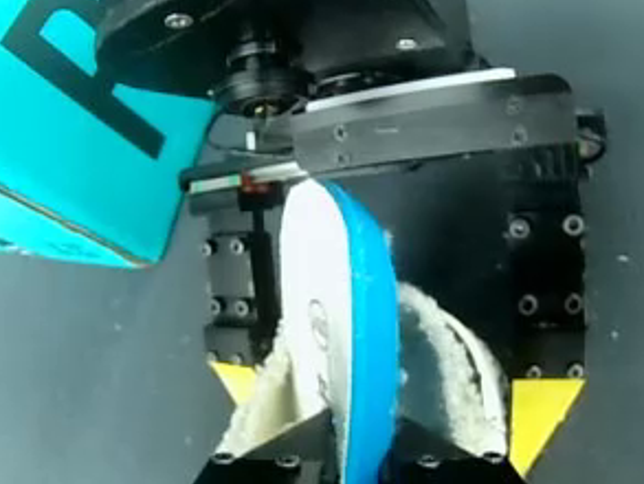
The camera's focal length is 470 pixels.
For this image, determine the depth of the point at column 460, row 106.
10.3 centimeters
For this image, determine the depth of the point at column 383, row 412.
8.9 centimeters
For this image, determine the depth of the point at column 381, row 108.
11.1 centimeters
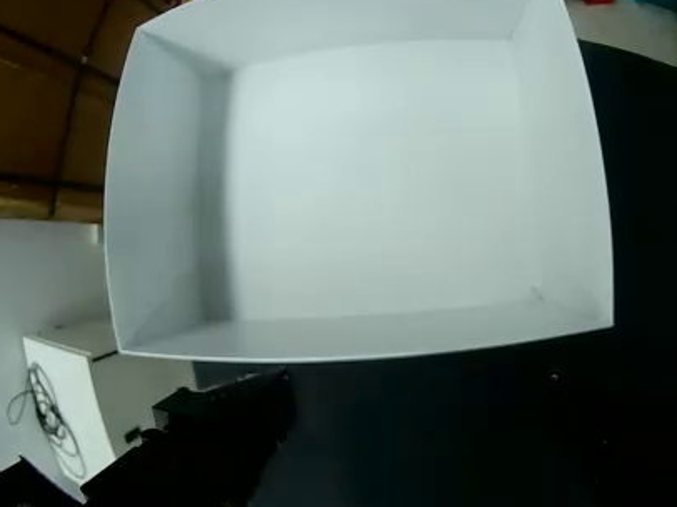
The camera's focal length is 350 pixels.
For this image, determine the depth of the point at column 416, row 30.
30.9 centimeters
For this image, determine the depth of the point at column 312, row 306.
35.8 centimeters
For this image, determine the depth of the point at column 219, row 322.
37.1 centimeters
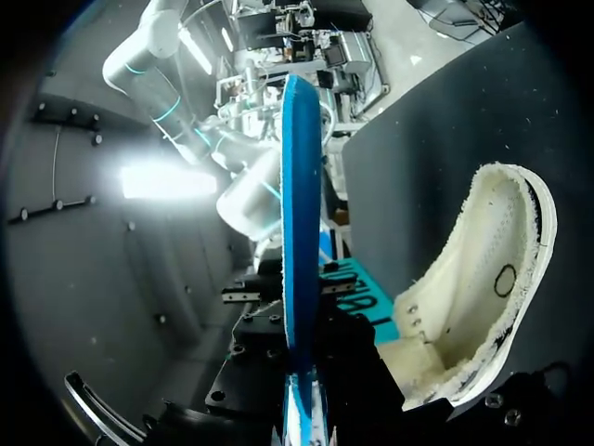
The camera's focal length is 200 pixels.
For this image, determine the depth of the point at column 156, row 211.
263.6 centimeters
For this image, determine the depth of the point at column 348, row 124.
112.3 centimeters
For this image, determine the depth of the point at column 380, row 240.
39.5 centimeters
